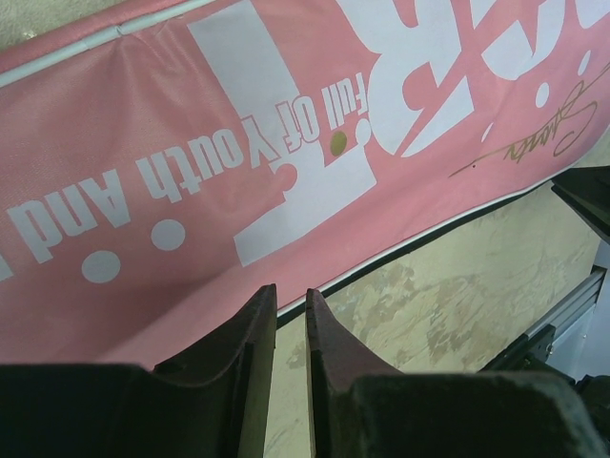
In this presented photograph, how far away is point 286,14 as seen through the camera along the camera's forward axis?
15.1cm

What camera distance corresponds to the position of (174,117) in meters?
0.14

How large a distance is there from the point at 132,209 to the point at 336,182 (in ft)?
0.31

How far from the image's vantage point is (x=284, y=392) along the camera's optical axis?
0.26 m

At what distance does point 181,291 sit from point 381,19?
15.8 centimetres

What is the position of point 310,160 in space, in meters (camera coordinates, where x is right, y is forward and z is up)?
(0.000, 0.169, 0.032)

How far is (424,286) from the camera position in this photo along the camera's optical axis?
0.32 meters

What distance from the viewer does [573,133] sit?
1.073 ft

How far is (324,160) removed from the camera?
0.17 m

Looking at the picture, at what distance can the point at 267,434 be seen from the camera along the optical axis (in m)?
0.26

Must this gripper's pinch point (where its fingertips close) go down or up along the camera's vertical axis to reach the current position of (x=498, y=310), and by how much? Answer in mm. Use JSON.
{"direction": "down", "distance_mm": 69}

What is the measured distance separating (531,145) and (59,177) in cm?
31.7

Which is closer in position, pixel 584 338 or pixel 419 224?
pixel 419 224

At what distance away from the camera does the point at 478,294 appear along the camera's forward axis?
0.39m

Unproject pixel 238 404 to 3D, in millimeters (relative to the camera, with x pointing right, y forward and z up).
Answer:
(-13, 67, -31)

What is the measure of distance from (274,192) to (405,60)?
10.2cm

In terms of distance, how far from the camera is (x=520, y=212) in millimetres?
391

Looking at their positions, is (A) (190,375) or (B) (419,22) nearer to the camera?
(A) (190,375)

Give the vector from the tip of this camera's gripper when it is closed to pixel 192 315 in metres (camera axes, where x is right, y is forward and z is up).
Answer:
(-0.043, 0.011, -0.011)

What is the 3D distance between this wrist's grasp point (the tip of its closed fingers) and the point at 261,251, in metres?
0.03

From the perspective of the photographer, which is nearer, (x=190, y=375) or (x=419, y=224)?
(x=190, y=375)

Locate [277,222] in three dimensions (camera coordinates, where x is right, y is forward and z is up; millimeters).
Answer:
(-15, 168, 4)

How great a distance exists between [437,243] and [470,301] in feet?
0.37

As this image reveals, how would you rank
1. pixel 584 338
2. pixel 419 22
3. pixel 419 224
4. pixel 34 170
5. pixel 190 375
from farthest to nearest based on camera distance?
pixel 584 338 → pixel 419 224 → pixel 419 22 → pixel 34 170 → pixel 190 375

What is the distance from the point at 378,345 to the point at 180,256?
0.710 ft

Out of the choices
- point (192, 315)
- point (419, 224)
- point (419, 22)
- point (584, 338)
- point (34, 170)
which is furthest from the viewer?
point (584, 338)

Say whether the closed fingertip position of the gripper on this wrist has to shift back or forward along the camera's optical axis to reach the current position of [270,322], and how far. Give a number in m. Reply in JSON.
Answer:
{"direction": "back", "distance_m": 0.032}
